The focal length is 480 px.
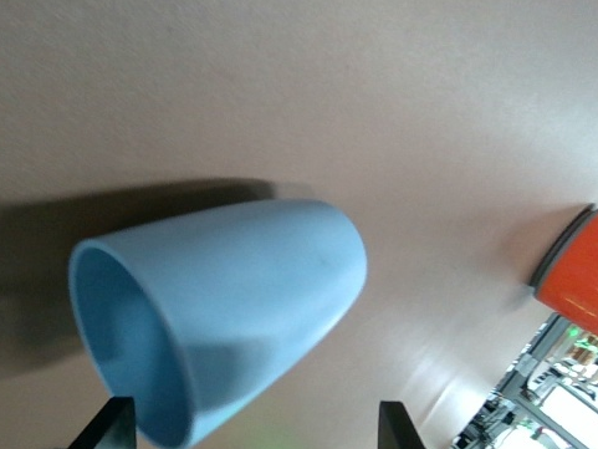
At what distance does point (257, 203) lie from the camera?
0.634 ft

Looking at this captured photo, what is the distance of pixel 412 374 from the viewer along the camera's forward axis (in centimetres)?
61.1

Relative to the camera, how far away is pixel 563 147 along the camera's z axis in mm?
513

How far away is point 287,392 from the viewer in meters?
0.372

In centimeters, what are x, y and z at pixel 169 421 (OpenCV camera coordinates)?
(-4.5, 6.9, 16.4)

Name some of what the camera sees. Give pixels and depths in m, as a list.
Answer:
- cup [248, 284]: 0.154 m

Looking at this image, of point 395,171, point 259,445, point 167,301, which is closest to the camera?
point 167,301

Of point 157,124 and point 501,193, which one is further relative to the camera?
point 501,193

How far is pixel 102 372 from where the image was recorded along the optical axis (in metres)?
0.169

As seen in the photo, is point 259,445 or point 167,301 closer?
point 167,301

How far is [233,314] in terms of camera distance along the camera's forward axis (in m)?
0.146

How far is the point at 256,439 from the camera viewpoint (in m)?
0.381

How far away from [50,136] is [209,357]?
8.2cm

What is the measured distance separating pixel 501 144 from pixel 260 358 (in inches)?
12.40

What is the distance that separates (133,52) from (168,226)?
0.055 m

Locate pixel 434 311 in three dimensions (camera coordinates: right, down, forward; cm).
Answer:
(14.6, 9.4, 51.9)

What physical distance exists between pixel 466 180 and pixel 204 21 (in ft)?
0.911

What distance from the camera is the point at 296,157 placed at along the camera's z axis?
0.229 meters
